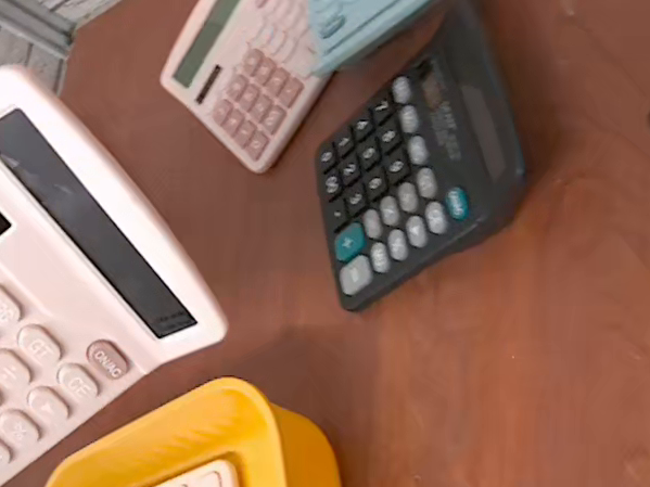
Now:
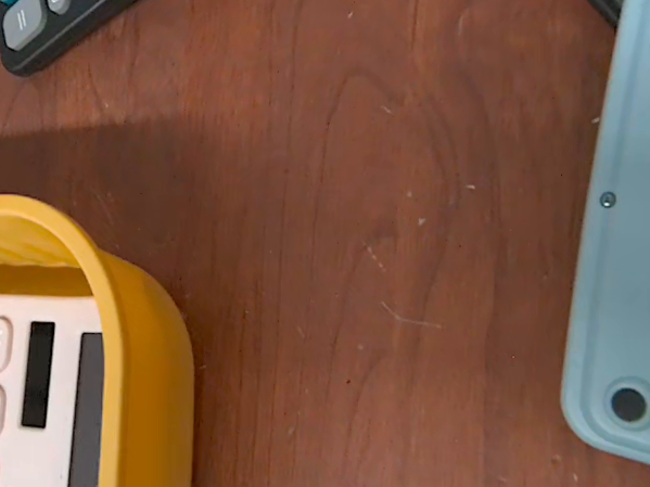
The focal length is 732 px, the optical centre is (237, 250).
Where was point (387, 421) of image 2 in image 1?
out of view
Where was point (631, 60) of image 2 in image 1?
out of view
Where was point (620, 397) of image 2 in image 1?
out of view
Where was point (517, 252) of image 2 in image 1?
out of view
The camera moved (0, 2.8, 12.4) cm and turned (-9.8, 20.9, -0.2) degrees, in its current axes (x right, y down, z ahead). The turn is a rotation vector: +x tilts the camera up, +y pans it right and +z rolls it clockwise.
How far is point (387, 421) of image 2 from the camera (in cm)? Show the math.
Match in image 1: out of view, so can't triangulate
Depth by eye ≈ 22.0 cm
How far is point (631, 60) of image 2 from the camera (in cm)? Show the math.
Match in image 1: out of view, so can't triangulate
Depth by eye ≈ 18.3 cm
